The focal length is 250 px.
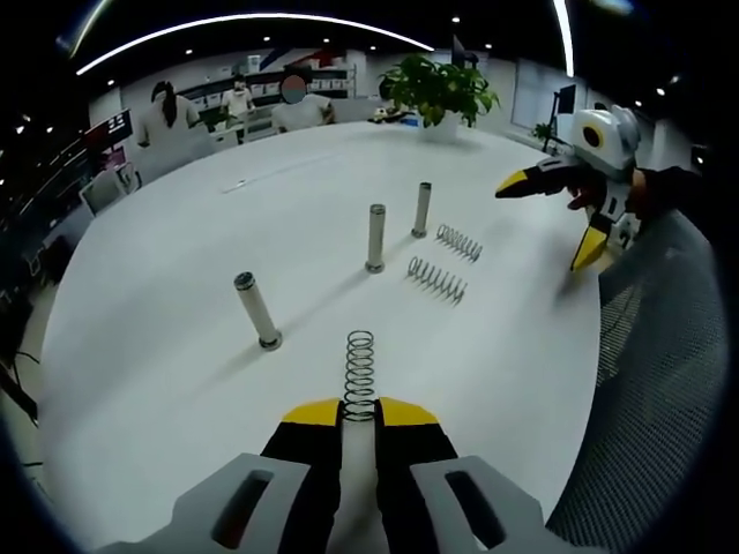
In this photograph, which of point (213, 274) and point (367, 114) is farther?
point (367, 114)

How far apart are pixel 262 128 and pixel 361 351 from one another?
3.159 metres

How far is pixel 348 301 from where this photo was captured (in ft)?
0.613

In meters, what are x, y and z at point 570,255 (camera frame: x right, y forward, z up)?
(0.281, 0.244, 0.042)

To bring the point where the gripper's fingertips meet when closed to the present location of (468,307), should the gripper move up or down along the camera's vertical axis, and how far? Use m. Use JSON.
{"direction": "up", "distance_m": 0.042}

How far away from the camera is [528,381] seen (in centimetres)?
13.2

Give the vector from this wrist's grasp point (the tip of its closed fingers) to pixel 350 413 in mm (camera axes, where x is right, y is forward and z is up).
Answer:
(-12, 8, -13)

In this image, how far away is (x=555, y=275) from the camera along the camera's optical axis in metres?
0.213

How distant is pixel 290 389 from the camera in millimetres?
134

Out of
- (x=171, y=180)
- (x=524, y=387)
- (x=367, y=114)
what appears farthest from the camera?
(x=367, y=114)

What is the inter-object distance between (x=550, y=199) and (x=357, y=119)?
1217 millimetres

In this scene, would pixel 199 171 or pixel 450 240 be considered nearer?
pixel 450 240

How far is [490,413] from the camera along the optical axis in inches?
4.73

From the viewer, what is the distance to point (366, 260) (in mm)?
224

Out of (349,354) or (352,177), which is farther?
(352,177)

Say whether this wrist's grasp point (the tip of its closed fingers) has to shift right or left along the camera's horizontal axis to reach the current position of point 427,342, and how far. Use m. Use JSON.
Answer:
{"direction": "right", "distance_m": 0.039}

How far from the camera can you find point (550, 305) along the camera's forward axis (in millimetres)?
182

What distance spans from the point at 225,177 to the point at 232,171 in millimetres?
42

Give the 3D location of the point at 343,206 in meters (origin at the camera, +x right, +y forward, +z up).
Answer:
(-0.028, 0.307, 0.105)

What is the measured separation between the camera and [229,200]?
0.348m

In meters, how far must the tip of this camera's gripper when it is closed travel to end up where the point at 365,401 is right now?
0.014

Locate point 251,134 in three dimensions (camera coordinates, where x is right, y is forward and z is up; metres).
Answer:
(-1.349, 2.254, 1.798)

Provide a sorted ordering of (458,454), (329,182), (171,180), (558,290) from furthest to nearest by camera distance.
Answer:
(171,180) > (329,182) > (558,290) > (458,454)

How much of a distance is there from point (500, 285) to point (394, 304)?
104mm

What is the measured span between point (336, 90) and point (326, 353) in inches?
256.85

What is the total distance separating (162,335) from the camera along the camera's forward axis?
154mm

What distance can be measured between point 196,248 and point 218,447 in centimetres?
23.4
